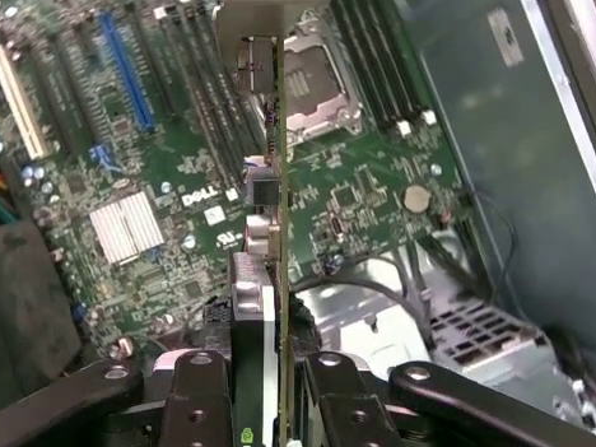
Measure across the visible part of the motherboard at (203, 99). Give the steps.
Actual size ≈ 31.4 cm
Opposite edges: (6, 175), (401, 23)
Size in pixels = √((401 - 6)² + (175 - 23)²) = 423 px
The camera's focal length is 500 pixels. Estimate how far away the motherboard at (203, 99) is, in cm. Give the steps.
Distance = focal length · actual size / size in pixels = 500 · 31.4 / 423 = 37.1 cm
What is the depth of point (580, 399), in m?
0.243
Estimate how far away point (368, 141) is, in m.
0.380
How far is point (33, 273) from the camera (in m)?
0.317
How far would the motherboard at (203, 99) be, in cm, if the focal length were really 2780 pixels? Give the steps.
Distance = focal length · actual size / size in pixels = 2780 · 31.4 / 423 = 206.4 cm
